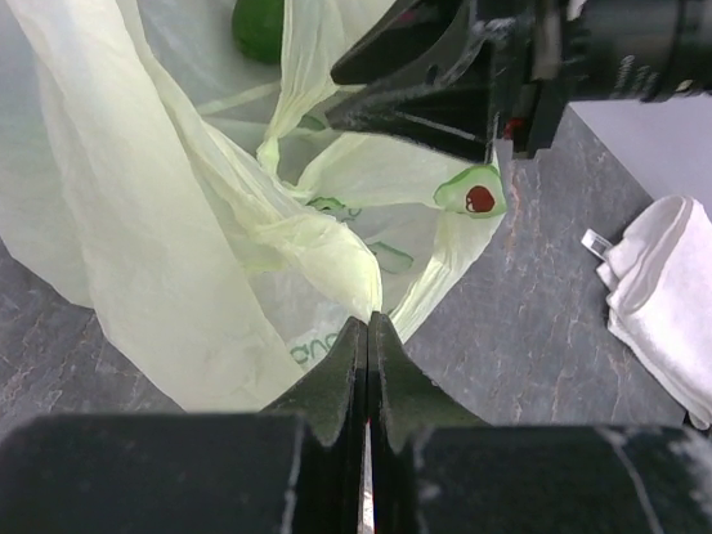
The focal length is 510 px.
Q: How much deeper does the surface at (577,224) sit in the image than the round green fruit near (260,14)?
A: 0.159 metres
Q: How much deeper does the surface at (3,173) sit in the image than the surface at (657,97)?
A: 0.139 metres
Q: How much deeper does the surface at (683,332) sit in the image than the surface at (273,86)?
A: 0.071 metres
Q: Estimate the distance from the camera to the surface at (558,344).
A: 0.477 metres
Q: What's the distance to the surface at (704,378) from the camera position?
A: 0.496 metres
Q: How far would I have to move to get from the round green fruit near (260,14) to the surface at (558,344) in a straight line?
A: 0.388 metres
